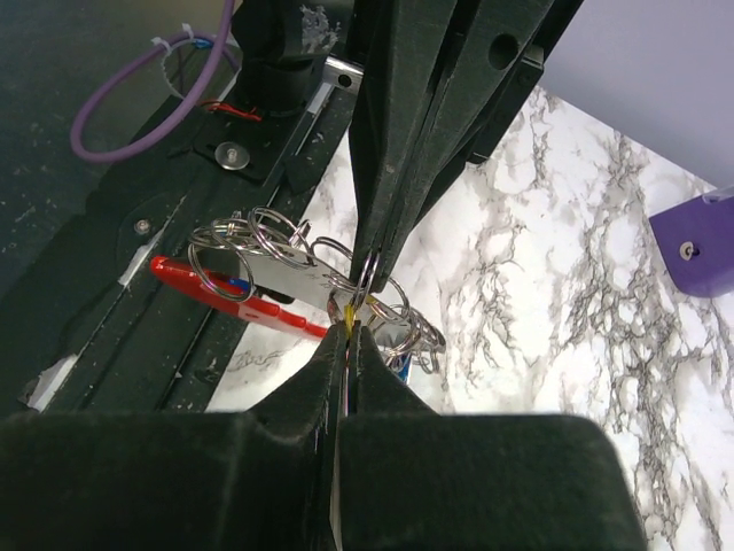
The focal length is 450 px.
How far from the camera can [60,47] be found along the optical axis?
39.7 centimetres

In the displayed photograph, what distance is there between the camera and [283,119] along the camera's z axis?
1.444 ft

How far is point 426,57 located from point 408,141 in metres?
0.02

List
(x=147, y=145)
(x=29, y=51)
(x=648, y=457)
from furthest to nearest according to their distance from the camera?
(x=648, y=457) → (x=29, y=51) → (x=147, y=145)

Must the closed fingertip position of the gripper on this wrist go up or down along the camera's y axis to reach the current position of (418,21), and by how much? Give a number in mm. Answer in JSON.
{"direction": "up", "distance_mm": 92}

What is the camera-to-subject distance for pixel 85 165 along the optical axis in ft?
1.18

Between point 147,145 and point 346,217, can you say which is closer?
point 147,145

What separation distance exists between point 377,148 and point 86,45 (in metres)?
0.40

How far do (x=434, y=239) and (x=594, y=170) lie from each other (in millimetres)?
281

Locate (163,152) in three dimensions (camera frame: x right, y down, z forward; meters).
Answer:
(-0.178, -0.108, 0.386)

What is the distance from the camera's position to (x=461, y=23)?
13.0 cm

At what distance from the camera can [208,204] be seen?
1.255ft

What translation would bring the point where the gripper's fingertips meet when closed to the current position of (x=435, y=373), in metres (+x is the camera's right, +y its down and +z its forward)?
(0.062, 0.062, 0.238)

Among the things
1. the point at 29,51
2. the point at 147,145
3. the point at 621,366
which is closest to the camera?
the point at 147,145

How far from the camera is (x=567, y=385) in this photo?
428mm

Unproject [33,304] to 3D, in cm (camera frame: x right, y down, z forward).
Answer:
(-23.2, 1.9, 30.7)

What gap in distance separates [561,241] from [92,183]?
0.46 metres

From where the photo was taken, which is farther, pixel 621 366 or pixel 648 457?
pixel 621 366

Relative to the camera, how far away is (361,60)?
7.10 inches

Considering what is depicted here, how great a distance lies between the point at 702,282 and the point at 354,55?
526 millimetres

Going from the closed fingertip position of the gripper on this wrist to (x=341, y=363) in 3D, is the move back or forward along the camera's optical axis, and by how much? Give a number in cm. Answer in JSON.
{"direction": "back", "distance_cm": 3.4}

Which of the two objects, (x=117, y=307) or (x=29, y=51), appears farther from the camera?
(x=29, y=51)

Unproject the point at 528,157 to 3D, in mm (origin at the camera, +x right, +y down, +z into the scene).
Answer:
(192, -146, 546)

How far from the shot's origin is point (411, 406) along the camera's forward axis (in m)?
0.08

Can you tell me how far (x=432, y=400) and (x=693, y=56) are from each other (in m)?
0.55

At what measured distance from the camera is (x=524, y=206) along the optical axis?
0.51 meters

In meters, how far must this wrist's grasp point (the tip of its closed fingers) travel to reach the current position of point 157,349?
0.23
